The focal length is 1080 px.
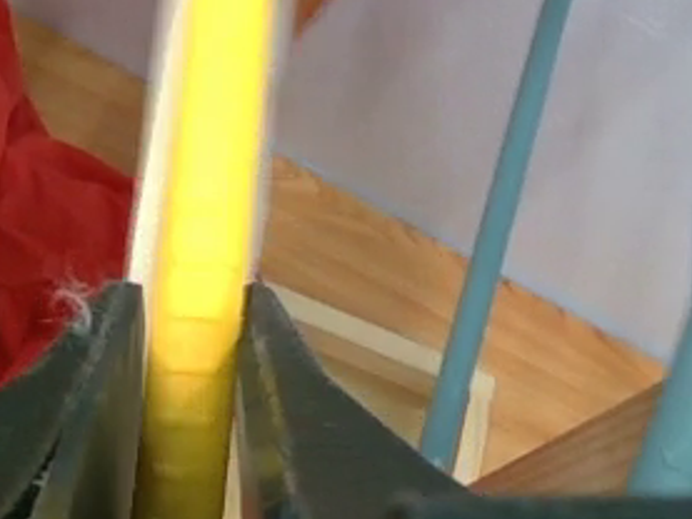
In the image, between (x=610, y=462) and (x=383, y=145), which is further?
(x=383, y=145)

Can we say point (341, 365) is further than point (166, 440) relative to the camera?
Yes

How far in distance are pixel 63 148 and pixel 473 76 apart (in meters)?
0.234

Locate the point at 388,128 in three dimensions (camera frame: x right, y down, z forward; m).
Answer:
(0.025, -0.080, 0.655)

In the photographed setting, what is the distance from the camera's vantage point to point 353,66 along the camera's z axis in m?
0.618

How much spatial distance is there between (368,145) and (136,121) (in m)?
0.150

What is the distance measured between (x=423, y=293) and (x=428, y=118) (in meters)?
0.125

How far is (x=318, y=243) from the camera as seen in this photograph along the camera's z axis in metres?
0.692

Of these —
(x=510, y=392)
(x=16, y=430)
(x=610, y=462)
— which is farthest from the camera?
(x=510, y=392)

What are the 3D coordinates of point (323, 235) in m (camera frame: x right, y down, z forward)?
(-0.016, -0.016, 0.696)

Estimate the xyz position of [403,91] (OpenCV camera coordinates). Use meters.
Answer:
(0.032, -0.098, 0.623)

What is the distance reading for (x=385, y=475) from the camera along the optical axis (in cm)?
8.5

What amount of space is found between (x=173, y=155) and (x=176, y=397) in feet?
0.099

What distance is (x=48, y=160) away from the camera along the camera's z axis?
1.926 feet

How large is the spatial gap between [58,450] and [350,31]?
1.734ft

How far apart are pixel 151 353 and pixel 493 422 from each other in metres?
0.575

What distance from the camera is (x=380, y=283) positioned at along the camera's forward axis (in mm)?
695

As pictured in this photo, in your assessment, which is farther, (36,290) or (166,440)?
(36,290)

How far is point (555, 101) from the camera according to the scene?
587 millimetres

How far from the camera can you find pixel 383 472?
86 mm

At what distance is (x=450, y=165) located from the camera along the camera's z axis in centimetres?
66.2

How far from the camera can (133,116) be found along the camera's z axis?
68.2 centimetres

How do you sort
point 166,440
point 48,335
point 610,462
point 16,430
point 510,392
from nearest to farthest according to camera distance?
point 16,430, point 166,440, point 610,462, point 48,335, point 510,392
